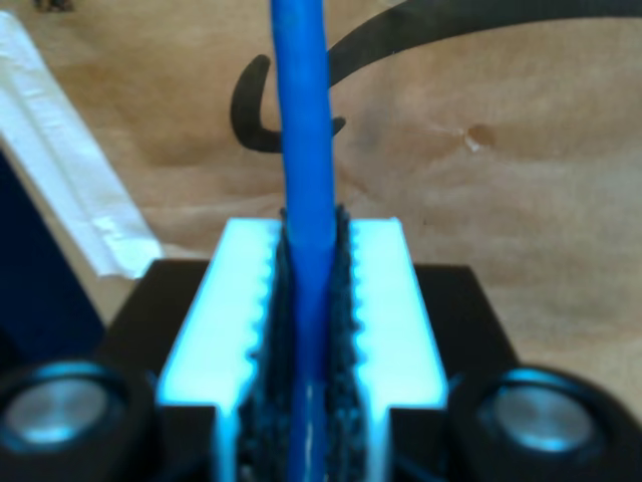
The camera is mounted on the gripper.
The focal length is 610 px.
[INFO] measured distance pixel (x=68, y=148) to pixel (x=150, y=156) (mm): 42
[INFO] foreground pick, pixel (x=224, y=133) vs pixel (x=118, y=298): pixel (x=224, y=133)
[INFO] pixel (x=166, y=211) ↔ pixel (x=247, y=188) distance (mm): 49
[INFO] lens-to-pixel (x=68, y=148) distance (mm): 307
